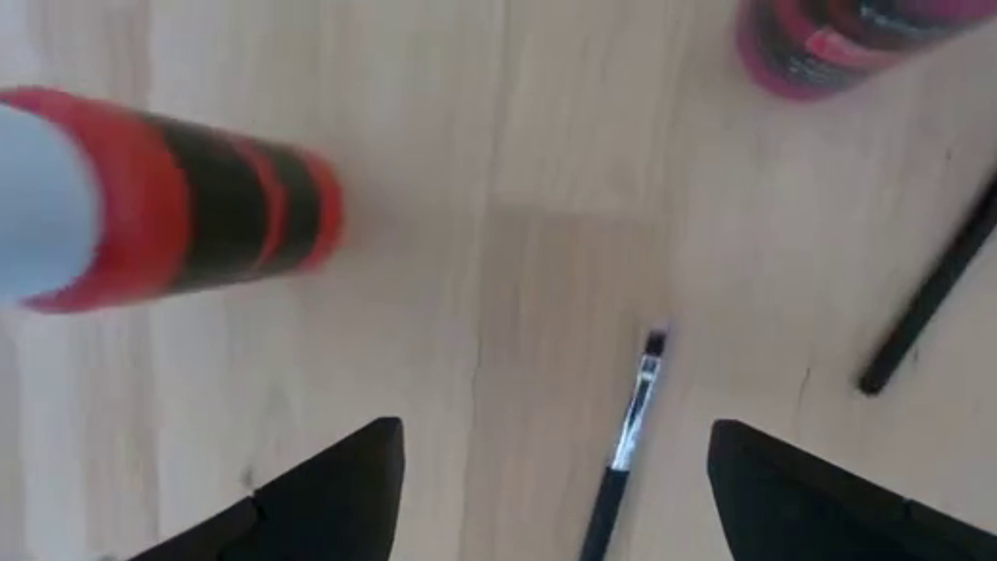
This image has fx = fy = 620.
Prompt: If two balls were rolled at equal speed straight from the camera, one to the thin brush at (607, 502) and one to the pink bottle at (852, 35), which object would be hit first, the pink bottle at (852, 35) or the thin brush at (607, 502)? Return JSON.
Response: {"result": "the pink bottle"}

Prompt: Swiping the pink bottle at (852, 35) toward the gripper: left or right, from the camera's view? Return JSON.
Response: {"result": "left"}

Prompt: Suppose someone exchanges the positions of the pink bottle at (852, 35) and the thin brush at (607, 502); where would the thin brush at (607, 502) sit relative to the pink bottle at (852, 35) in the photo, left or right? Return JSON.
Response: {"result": "right"}

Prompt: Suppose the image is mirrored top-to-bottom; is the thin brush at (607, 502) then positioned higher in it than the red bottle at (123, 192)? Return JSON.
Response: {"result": "yes"}

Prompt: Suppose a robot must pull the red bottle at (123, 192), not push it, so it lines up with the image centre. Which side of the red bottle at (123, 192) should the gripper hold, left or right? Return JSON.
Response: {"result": "right"}

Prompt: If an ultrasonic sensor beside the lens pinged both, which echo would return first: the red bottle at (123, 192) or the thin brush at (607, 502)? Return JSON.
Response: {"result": "the red bottle"}

